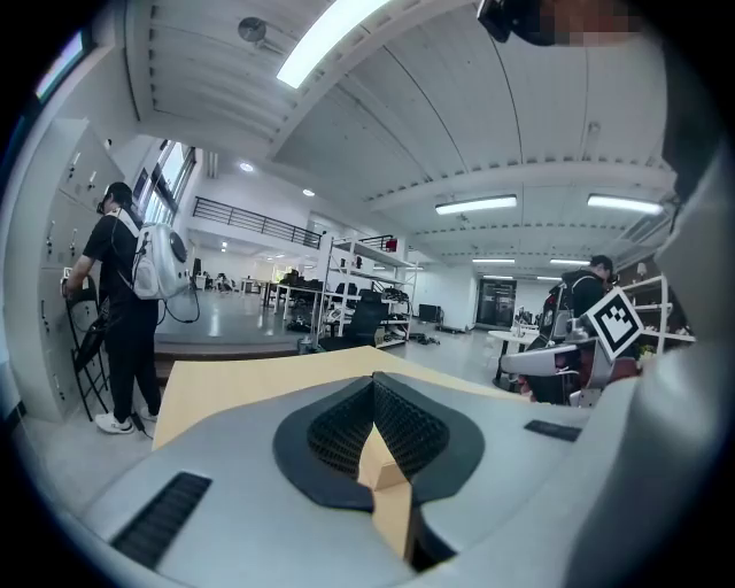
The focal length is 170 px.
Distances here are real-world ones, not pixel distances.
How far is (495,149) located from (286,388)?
2.669 metres

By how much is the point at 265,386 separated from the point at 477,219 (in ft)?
13.001

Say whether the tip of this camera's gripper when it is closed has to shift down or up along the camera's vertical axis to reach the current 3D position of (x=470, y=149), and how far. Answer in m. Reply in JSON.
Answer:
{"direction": "up", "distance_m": 1.673}

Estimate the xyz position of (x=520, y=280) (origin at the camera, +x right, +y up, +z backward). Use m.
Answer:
(5.228, 0.399, -4.931)

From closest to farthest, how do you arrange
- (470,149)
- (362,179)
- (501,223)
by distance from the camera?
(470,149)
(362,179)
(501,223)

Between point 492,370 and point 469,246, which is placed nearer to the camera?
point 492,370

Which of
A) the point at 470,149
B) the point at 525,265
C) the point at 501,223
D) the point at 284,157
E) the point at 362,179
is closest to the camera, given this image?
the point at 470,149

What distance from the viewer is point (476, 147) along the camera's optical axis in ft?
4.660

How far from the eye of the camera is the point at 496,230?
10.443ft

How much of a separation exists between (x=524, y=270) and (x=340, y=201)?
237.05 inches

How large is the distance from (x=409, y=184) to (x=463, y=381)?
8.827 ft

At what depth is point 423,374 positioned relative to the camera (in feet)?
2.452

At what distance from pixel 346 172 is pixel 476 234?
121.99 inches

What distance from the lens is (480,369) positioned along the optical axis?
2.685 meters

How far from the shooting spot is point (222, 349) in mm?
1663

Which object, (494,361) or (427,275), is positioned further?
(427,275)

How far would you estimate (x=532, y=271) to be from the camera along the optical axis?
451.9 cm

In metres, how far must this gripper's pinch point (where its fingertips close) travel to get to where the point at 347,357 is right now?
0.804

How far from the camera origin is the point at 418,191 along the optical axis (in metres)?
2.374

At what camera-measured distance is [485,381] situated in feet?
7.272

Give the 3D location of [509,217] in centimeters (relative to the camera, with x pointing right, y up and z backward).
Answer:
(263.3, 141.8, -262.9)

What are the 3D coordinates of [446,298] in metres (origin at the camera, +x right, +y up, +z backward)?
(2.501, -0.191, -5.459)

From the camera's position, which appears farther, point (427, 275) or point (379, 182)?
point (427, 275)

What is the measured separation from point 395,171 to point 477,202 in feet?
3.921

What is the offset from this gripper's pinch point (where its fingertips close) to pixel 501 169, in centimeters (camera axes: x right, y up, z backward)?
(160.9, 157.5, -146.4)

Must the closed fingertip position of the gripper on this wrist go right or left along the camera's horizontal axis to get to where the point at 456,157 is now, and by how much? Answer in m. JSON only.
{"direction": "right", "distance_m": 1.032}

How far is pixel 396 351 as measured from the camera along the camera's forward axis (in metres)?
3.231
